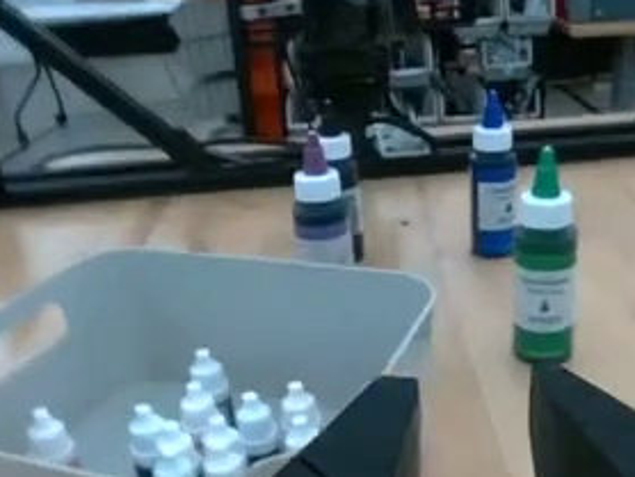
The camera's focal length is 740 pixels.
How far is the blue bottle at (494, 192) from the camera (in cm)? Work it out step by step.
Physical span ≈ 11.8 cm
Endpoints: (494, 92), (494, 256)
Span in pixels = 256 - 92 = 164 px
Depth = focal length * physical span / span in pixels = 740 * 11.8 / 164 = 53.2 cm
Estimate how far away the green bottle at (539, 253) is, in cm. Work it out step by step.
Physical span ≈ 3.0 cm
Endpoints: (517, 253), (574, 255)
Span in pixels = sqrt((574 - 517)^2 + (255 - 253)^2) = 57 px
Depth = focal length * physical span / span in pixels = 740 * 3.0 / 57 = 38.9 cm
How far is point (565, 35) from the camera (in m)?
2.235
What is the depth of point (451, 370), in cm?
41.2
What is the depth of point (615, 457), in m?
0.075
